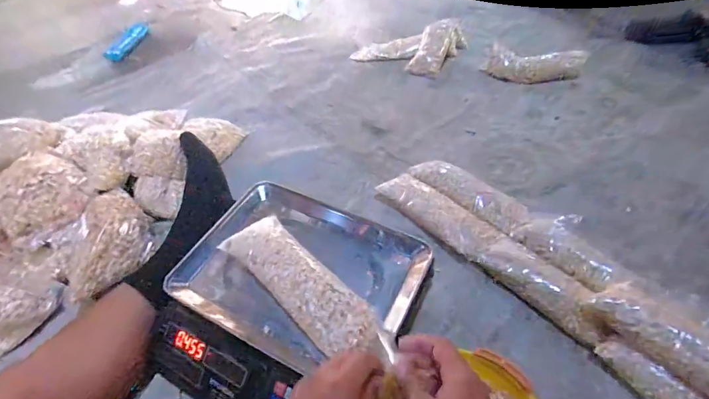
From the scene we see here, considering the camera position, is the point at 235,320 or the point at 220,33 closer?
the point at 235,320

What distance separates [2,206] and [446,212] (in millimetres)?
729

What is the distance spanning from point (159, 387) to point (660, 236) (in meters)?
0.910

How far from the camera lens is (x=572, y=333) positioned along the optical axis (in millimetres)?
583

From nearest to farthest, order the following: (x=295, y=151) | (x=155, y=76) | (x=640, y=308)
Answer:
(x=640, y=308), (x=295, y=151), (x=155, y=76)

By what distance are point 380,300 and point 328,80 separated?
73.9 centimetres

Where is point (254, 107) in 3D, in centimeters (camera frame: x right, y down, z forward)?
(-26.9, -24.7, 105.7)

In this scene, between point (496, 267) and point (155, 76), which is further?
point (155, 76)

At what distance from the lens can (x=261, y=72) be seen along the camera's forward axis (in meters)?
1.165

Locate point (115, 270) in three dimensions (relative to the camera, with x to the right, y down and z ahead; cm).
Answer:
(-40.4, 12.0, 66.7)

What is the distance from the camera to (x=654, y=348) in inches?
20.15

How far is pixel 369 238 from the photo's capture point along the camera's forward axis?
60.4cm

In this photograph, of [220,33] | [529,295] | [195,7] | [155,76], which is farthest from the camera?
[195,7]

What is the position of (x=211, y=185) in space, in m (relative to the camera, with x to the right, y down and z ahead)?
(-0.272, -0.027, 0.749)

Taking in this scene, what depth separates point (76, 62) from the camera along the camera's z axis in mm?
1202

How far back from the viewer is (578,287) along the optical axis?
595 millimetres

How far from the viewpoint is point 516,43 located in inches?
49.76

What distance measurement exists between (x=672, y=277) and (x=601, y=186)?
209 mm

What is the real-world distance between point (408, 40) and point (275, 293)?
91.1cm

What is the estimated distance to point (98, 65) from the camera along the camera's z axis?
1.183m

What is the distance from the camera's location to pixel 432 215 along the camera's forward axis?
0.703m

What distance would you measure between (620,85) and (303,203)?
0.909m
